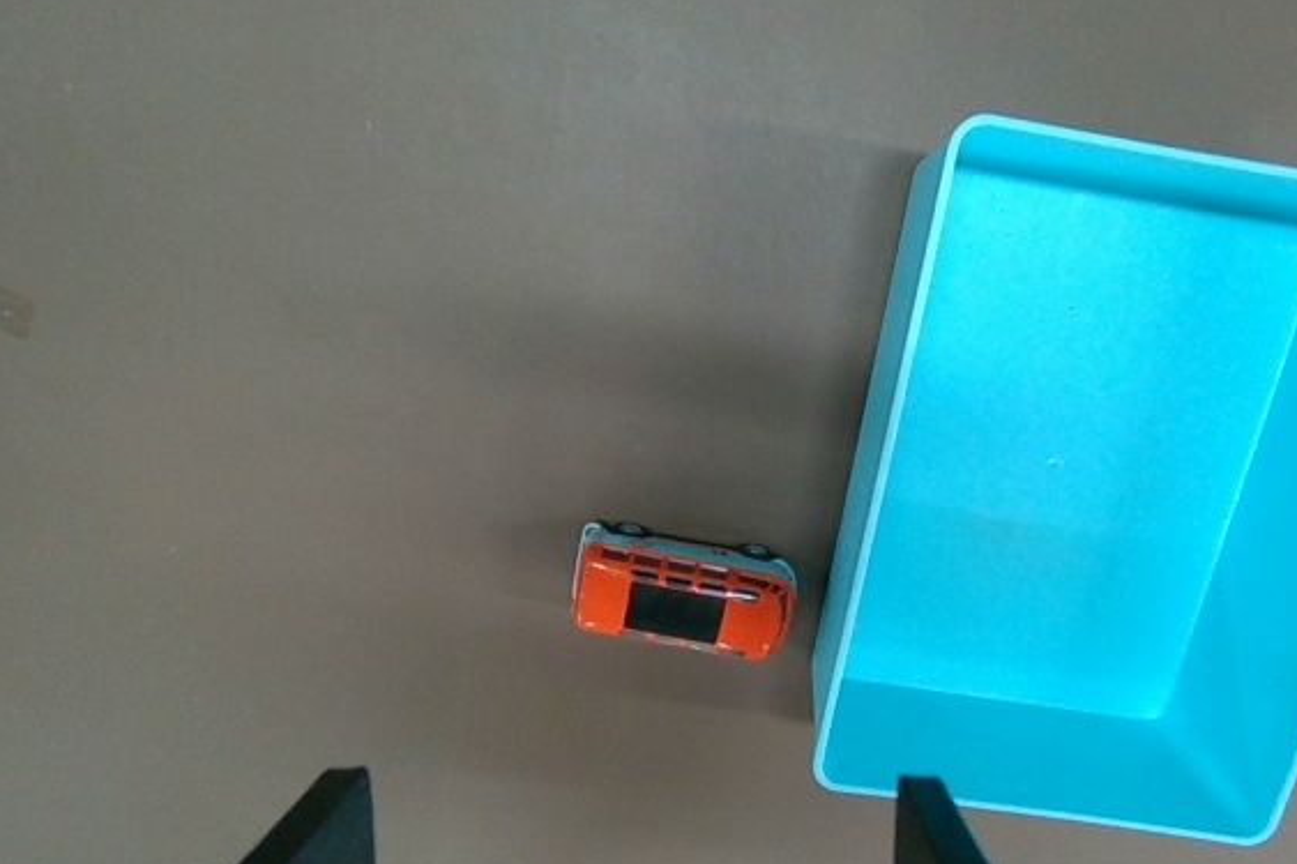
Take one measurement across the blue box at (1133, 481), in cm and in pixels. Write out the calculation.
True size: about 31.3 cm
Edges: (1076, 820), (1189, 152)
Apparent size = sqrt((1189 - 1076)^2 + (820 - 152)^2) = 677 px
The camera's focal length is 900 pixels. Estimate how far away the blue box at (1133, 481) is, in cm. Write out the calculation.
Distance from the camera = focal length * true size / apparent size = 900 * 31.3 / 677 = 41.6 cm
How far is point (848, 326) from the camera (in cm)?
47.6
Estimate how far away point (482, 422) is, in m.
0.494
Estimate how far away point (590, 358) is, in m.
0.483
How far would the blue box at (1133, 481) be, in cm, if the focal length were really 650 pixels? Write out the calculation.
Distance from the camera = focal length * true size / apparent size = 650 * 31.3 / 677 = 30.1 cm
